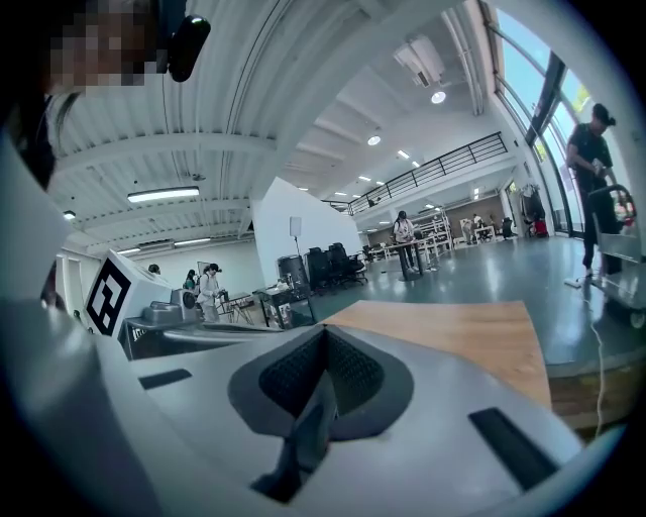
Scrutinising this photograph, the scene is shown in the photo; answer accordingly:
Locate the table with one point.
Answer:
(464,328)

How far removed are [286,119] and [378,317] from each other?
226.1 cm

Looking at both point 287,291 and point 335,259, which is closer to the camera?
point 287,291

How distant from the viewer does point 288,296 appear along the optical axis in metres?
1.79

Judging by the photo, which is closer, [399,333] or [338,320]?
[399,333]

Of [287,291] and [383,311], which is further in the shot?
[287,291]

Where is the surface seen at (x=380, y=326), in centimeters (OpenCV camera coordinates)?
(27.4, 37.7, 70.6)

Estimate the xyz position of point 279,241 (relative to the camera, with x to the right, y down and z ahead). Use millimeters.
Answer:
(-1150, -262, 3617)

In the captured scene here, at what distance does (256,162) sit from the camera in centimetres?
219.5

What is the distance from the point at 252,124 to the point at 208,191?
1828 mm

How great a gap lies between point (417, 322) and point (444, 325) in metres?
0.13

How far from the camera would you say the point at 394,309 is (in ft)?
2.79

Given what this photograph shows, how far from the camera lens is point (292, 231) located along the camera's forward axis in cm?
305.8

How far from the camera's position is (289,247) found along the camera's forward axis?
3.78 meters

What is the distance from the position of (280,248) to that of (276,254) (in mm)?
191

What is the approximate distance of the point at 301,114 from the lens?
1312 millimetres

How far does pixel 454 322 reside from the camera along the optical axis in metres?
0.51

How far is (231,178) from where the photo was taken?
94.34 inches
